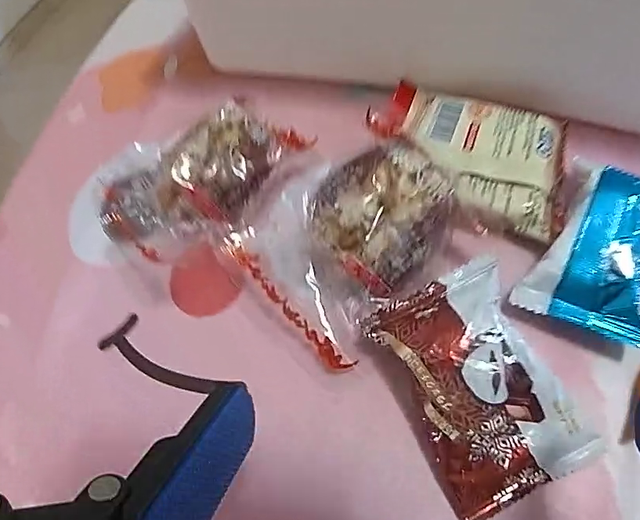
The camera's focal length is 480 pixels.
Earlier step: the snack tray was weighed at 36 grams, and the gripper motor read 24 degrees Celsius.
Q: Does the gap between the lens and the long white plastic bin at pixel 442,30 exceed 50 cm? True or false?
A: False.
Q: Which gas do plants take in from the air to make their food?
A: Carbon dioxide
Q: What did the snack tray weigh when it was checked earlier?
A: It weighed 36 grams.
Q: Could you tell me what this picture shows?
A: Several individually wrapped snacks lie on a pink patterned surface in front of a white object, with part of a black-and-blue gripper at the lower left.
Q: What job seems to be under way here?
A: The gripper seems to be getting ready to pick up wrapped snacks.
